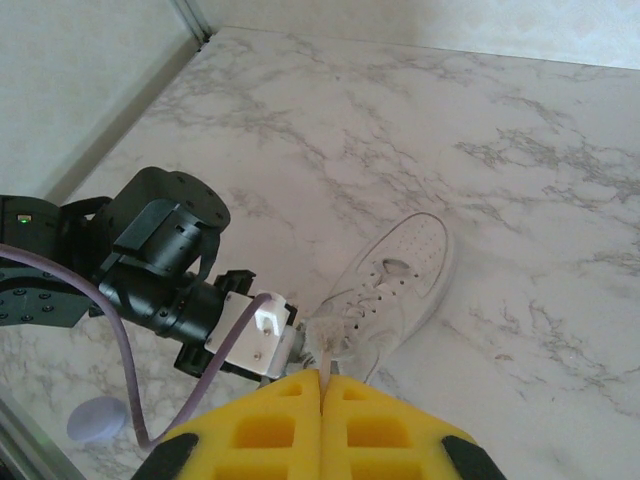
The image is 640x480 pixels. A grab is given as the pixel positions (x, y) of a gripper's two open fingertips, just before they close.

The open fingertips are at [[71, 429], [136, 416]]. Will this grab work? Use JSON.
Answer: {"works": true}

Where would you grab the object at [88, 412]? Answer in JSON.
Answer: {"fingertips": [[100, 452], [107, 389]]}

